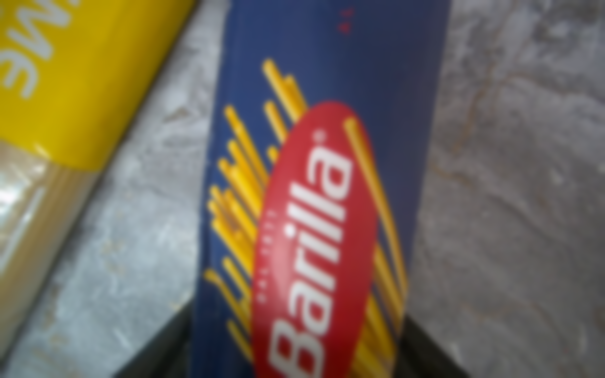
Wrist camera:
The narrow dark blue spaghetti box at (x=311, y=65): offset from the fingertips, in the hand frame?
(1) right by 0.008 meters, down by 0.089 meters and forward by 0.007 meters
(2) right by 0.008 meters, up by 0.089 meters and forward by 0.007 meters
2

